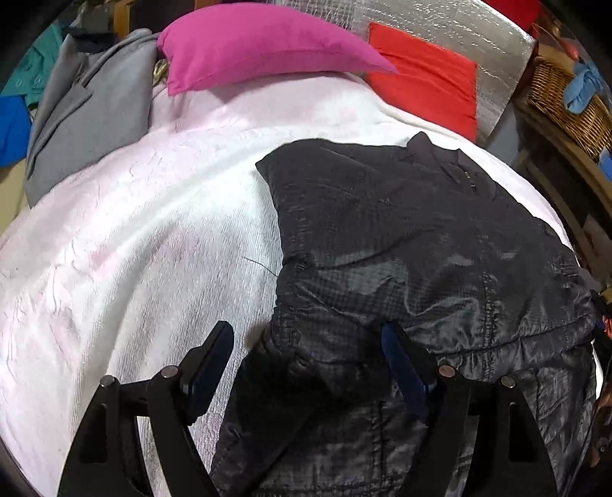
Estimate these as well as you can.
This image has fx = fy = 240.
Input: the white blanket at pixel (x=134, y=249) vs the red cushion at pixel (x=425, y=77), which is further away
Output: the red cushion
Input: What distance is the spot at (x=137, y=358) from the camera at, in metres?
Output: 0.108 metres
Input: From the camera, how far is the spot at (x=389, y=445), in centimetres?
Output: 9.1 centimetres
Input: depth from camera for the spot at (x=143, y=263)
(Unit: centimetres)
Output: 14.4 centimetres
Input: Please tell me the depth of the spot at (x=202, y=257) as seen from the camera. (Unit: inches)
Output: 6.1 inches
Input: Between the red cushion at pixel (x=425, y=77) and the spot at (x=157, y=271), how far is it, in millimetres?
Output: 779 millimetres
